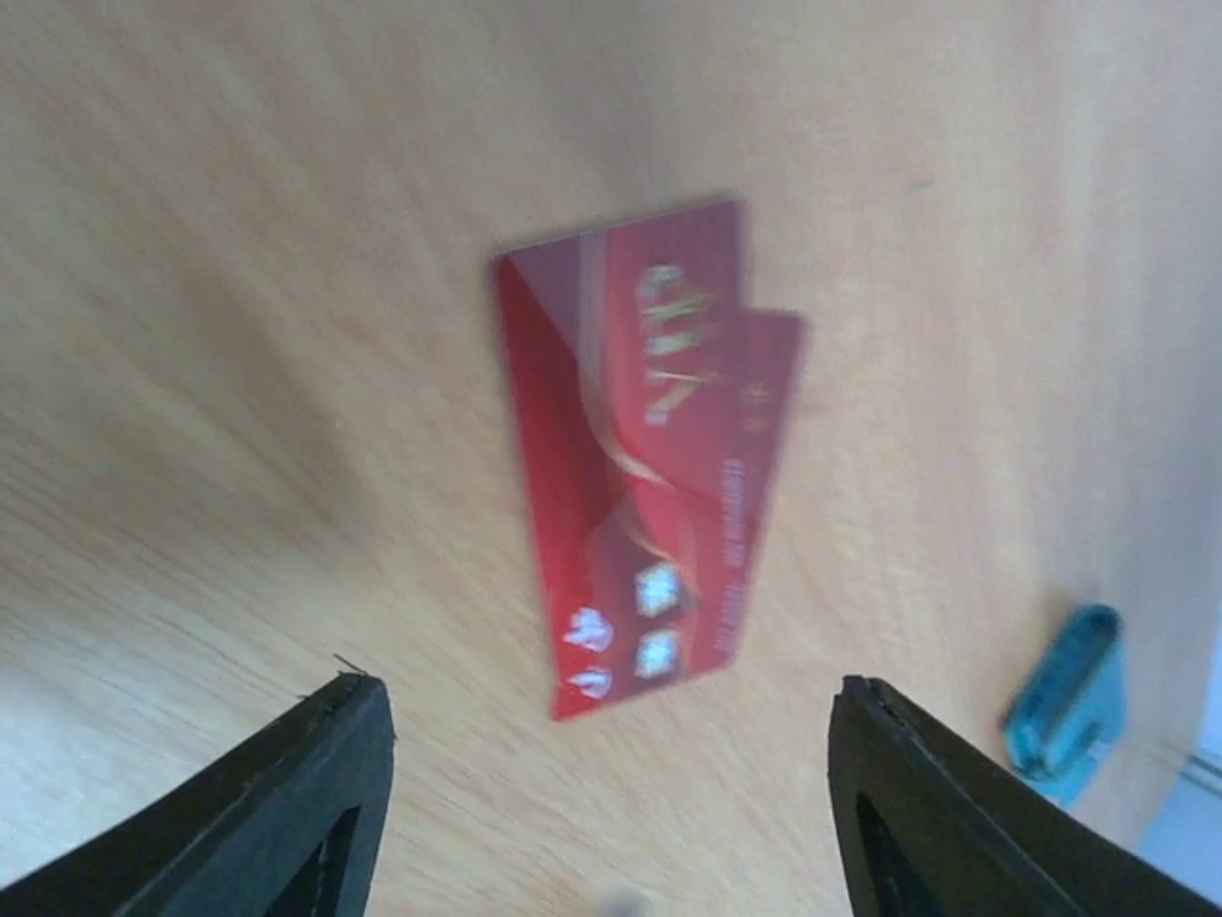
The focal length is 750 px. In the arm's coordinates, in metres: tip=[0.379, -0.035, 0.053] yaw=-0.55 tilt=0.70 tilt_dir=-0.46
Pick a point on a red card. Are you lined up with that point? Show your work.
Red card: at (640, 459)
Spot straight below the gripper: (451, 580)
Offset right in the picture ≈ 0.039 m
Offset up in the picture ≈ 0.012 m
Picture right, in the arm's axes = (cos(yaw), sin(yaw)) = (cos(-0.55), sin(-0.55)) = (0.853, -0.523)
Picture up, in the arm's axes = (-sin(yaw), cos(yaw)) = (0.523, 0.853)
Move = offset right × picture right + offset up × picture up = 0.039 × (0.853, -0.523) + 0.012 × (0.523, 0.853) = (0.040, -0.010) m
New position = tip + move = (0.379, -0.035) + (0.040, -0.010) = (0.419, -0.045) m
Distance to move = √(0.040² + (-0.010)²) = 0.041 m
Lined up (within 0.02 m)? 0.041 ≥ 0.02, so no
